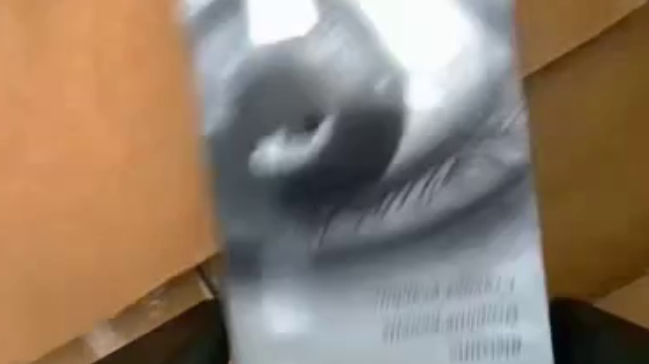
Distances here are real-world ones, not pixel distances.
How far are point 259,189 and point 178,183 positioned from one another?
0.043 meters

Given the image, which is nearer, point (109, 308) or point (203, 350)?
point (203, 350)

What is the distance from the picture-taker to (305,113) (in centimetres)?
9.1

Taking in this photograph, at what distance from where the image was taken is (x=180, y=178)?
12.8 cm

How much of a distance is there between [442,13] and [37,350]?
11.9 cm

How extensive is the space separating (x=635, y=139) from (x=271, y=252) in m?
0.083

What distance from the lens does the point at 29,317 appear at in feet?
0.442

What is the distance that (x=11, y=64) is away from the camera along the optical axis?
12.9cm

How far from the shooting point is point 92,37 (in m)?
0.127

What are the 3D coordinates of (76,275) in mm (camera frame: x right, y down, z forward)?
(-58, 22, 133)

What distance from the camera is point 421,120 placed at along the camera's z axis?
0.292 ft

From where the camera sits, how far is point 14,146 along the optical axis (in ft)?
0.429

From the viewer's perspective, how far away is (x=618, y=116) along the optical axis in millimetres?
120

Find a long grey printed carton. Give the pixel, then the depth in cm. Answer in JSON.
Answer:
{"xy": [364, 174], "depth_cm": 9.0}

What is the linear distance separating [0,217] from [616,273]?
0.460ft

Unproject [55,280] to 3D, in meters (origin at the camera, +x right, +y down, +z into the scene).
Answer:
(-0.063, 0.023, 0.133)

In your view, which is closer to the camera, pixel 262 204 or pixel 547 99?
pixel 262 204
